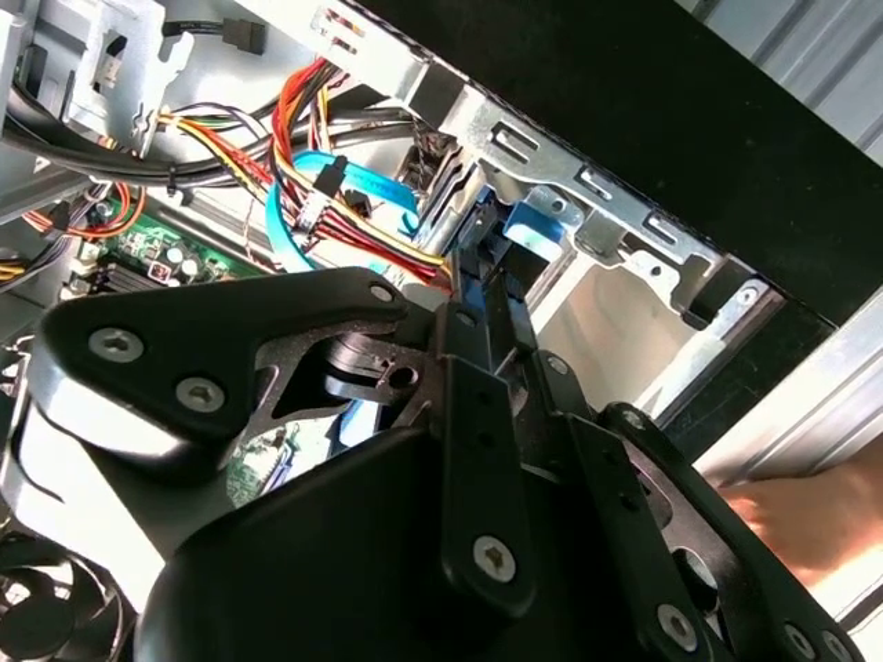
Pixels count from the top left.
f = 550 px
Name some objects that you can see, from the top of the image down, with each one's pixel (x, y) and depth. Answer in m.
black cable connector: [249, 36], 0.262 m
silver metal bracket: [120, 97], 0.226 m
blue flat cable: [395, 193], 0.196 m
black cable connector: [60, 217], 0.254 m
multicolored wire bundle: [126, 218], 0.284 m
blue flat cable: [286, 251], 0.150 m
green circuit board: [163, 253], 0.302 m
green circuit board: [254, 461], 0.374 m
black computer fan: [54, 606], 0.319 m

